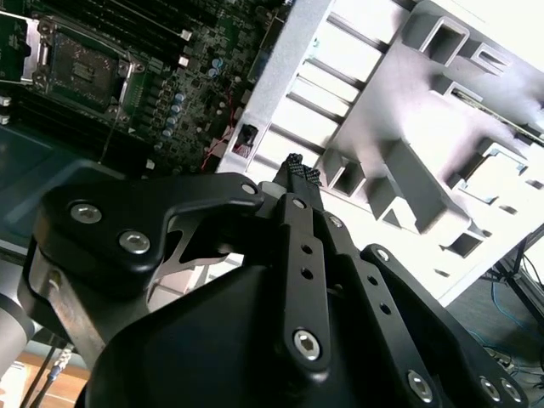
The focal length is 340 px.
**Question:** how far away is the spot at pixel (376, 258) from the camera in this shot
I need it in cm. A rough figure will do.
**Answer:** ~11 cm

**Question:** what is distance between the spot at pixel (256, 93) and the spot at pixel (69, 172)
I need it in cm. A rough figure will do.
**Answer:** ~26 cm

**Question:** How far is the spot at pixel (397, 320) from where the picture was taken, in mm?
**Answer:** ~81 mm

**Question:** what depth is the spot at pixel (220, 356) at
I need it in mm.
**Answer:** ~61 mm

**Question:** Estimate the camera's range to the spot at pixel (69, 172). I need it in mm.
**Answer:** ~341 mm

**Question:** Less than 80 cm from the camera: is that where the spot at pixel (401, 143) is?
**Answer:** yes

